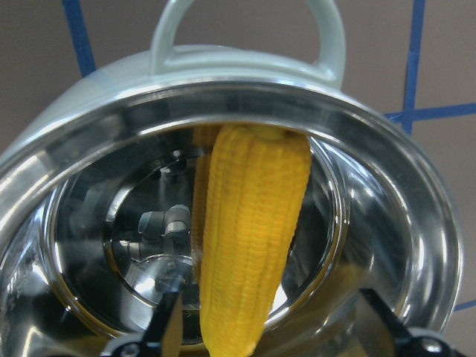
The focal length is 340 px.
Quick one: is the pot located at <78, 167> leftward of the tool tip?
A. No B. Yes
B
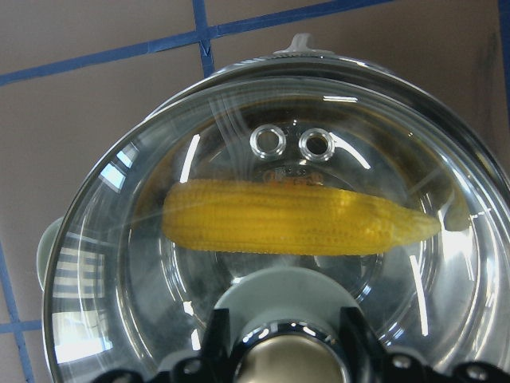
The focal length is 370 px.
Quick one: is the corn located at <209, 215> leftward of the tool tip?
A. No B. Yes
B
